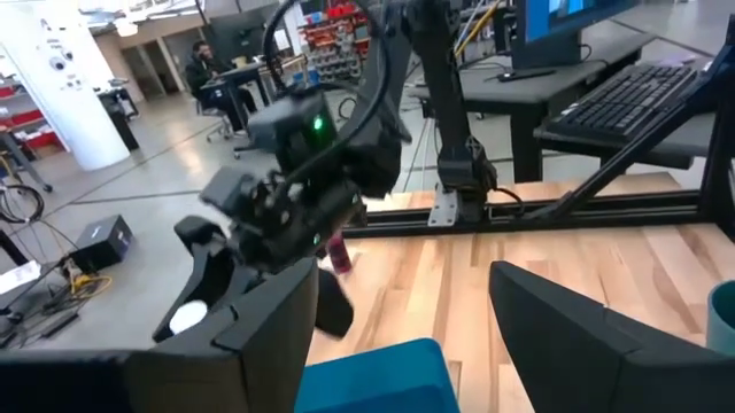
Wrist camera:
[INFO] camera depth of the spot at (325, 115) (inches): 12.5
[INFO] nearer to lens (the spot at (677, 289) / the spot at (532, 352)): spot at (532, 352)
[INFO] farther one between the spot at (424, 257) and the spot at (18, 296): spot at (18, 296)
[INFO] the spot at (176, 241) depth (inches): 116.8
